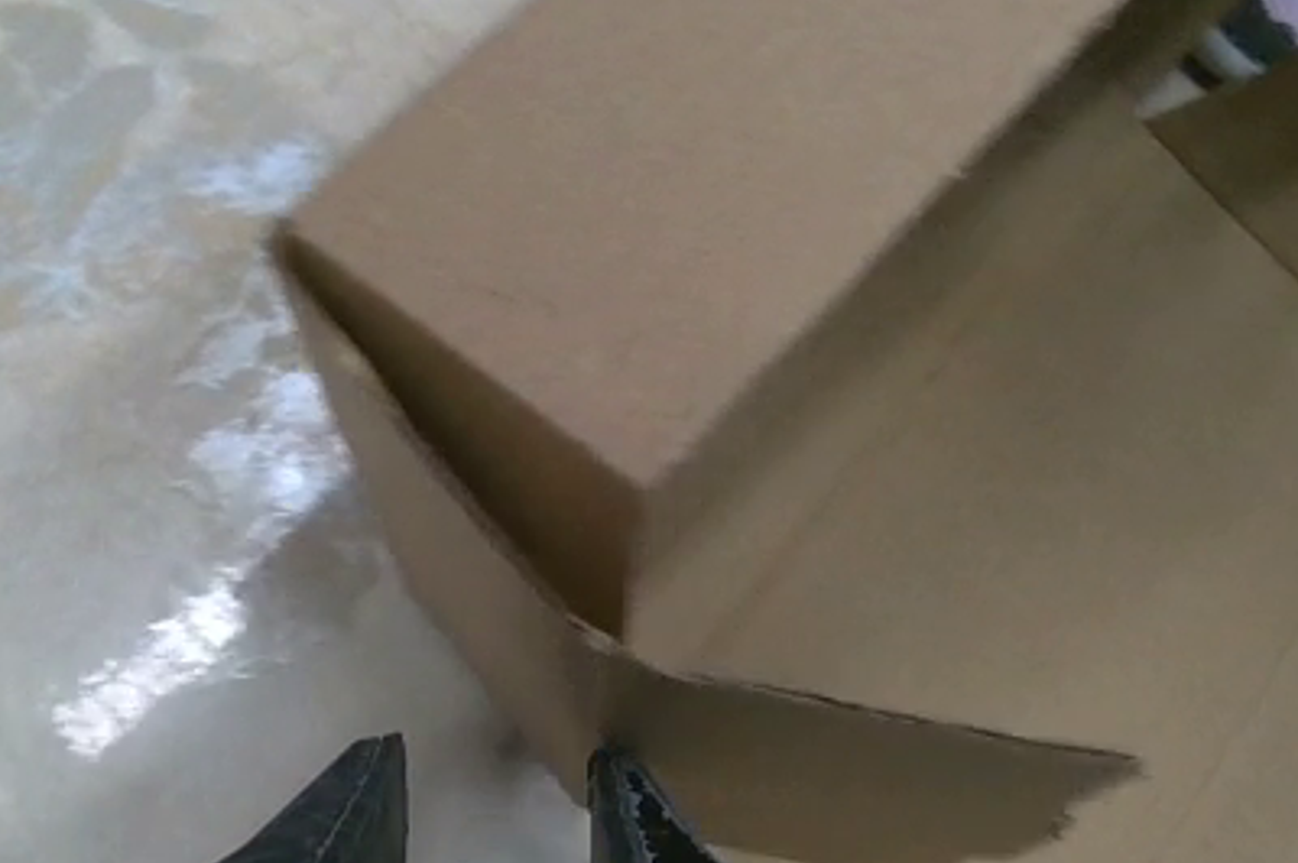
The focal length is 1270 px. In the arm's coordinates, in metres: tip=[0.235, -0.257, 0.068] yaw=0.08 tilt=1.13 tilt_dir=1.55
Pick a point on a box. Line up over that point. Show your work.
Box: pixel (929, 449)
Spot straight below the gripper: (429, 814)
Gap right in the picture ≈ 0.092 m
Gap up in the picture ≈ 0.070 m
Picture right, in the arm's axes = (cos(yaw), sin(yaw)) = (cos(0.08), sin(0.08)) = (0.997, 0.080)
Picture up, in the arm's axes = (-sin(yaw), cos(yaw)) = (-0.080, 0.997)
Move = gap right × picture right + gap up × picture up = 0.092 × (0.997, 0.080) + 0.070 × (-0.080, 0.997) = (0.086, 0.077) m
Goal = tip + move = (0.235, -0.257) + (0.086, 0.077) = (0.321, -0.180) m
Distance to move = √(0.086² + 0.077²) = 0.115 m
Lined up already (within 0.02 m)? 0.115 ≥ 0.02, so no
